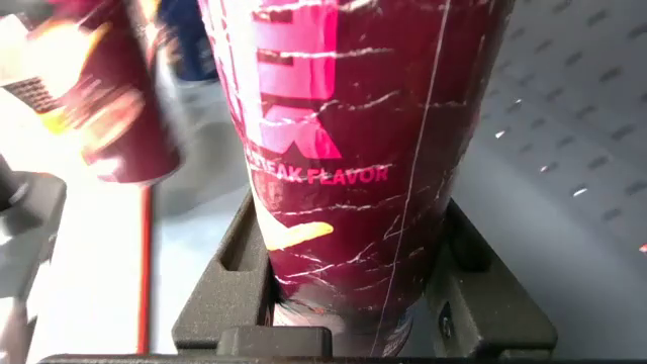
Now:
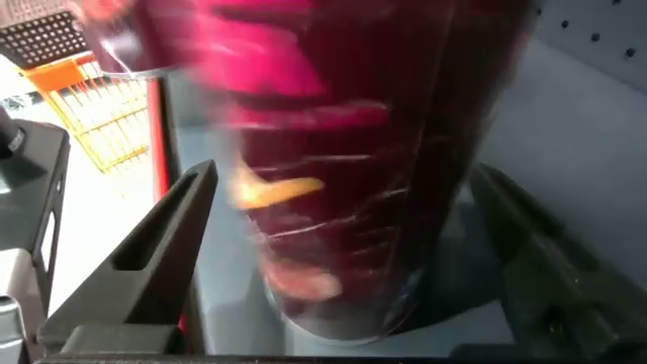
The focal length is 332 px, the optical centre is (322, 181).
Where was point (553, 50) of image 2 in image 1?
[494, 152]
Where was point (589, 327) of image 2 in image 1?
on the gripper
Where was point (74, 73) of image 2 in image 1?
hidden
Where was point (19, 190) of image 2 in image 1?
[16, 239]
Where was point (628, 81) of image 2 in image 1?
[547, 192]
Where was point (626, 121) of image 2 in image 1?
[539, 232]
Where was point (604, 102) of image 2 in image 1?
[525, 211]
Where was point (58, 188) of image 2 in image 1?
[50, 239]
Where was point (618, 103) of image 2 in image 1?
[536, 213]
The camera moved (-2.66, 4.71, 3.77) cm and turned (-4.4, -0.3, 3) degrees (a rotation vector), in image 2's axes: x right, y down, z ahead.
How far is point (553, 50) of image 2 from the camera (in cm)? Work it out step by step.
In image 1: (494, 152)
Lens distortion: small
Without the rotation = (494, 152) rotated by (4.4, 0.3, -3) degrees = (496, 117)
Parallax in y = 117 − 50 = 67 px
Pixels from centre = 117 − 181 = -64 px
Depth = (focal length × move down − pixels from centre × move ahead) / parallax = (332 × 4.71 − (-64) × 3.77) / 67 = (1563.72 − (-241.28)) / 67 = 1805 / 67 = 26.9 cm
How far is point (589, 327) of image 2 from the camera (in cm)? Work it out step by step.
In image 1: it moves with the camera, so can't triangulate
Depth by eye ≈ 6.7 cm
